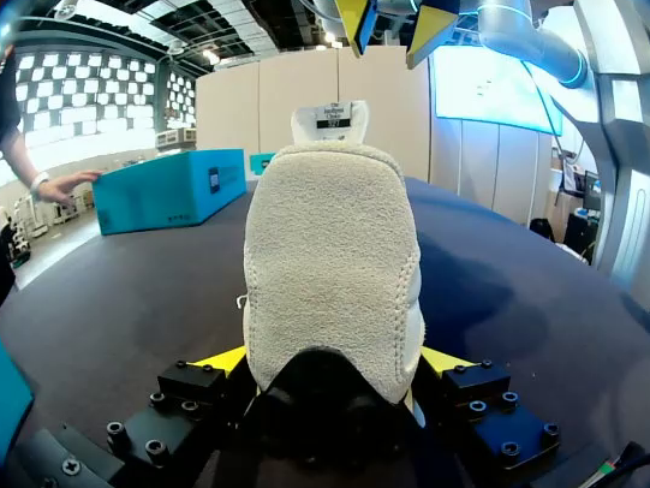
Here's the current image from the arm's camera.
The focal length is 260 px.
Input: distance from camera to the surface at <206, 345>?
Output: 16 cm
Input: How do the surface at <412, 143> and the surface at <320, 243> compare, which is closer to the camera?
Output: The surface at <320, 243>
Input: Estimate the depth separation of the surface at <542, 219> relative to the surface at <448, 47>.
Output: 45 cm
Input: distance from camera to the surface at <472, 353>?
Output: 14 cm
